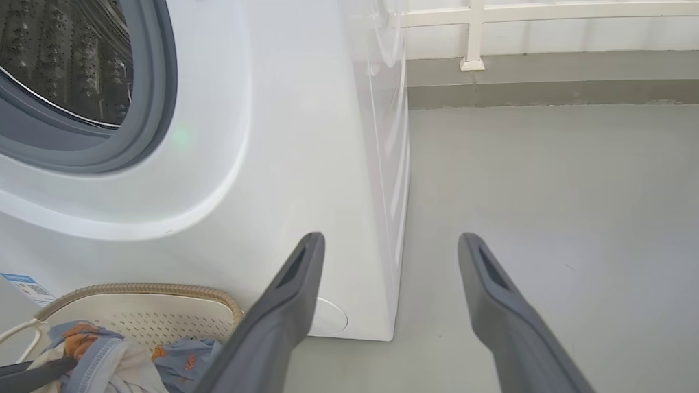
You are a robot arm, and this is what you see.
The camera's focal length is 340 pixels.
Query: what depth is the blue label near (27, 285) at
I need it in centimeters. Use a full sentence.
Result: Measured from the camera, the blue label near (27, 285) is 50.4 cm away.
Query: If you measured from the camera, would the washing machine near (285, 114) or the steel drum near (31, 31) be closer? Use a full sentence.
Result: Between the washing machine near (285, 114) and the steel drum near (31, 31), the lens is nearest to the washing machine.
Query: Estimate the camera's range to the white railing near (558, 9). I need it in centimeters. Use a full sentence.
Result: As far as I can tell, the white railing near (558, 9) is 80.4 cm from the camera.
Query: How far off is the basket near (139, 291) from whoever took this picture? I need it in centimeters. Use a full sentence.
Result: The z-distance from the camera to the basket near (139, 291) is 42.9 cm.
Query: the spot at (655, 192) or the spot at (681, 356) nearer to camera
Use a full sentence.
Result: Weighing the spot at (655, 192) against the spot at (681, 356) for camera distance, the nearer is the spot at (681, 356).
Query: Measured from the camera, is the spot at (389, 344) farther than the spot at (662, 143)? True or false?
Result: false
